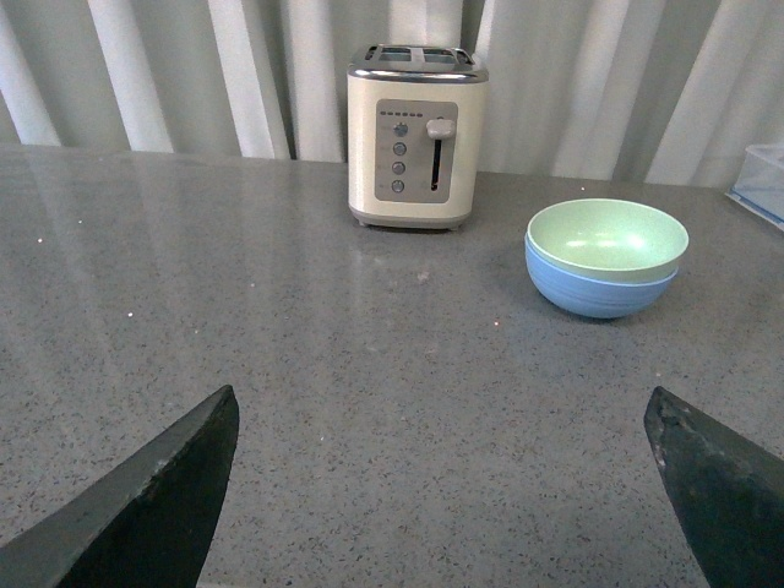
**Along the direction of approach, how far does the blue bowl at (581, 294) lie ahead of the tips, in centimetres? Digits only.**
28.6

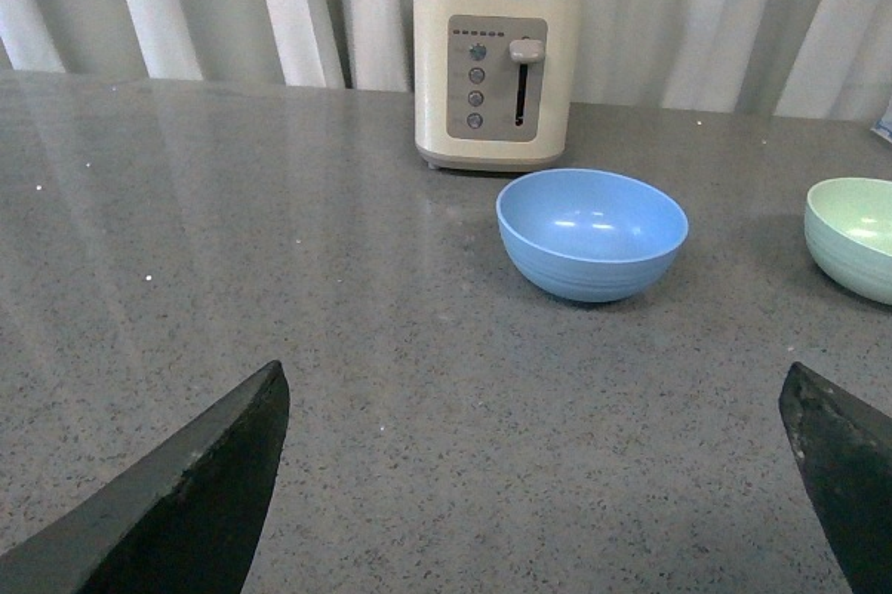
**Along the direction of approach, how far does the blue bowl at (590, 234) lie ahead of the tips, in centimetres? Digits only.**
34.5

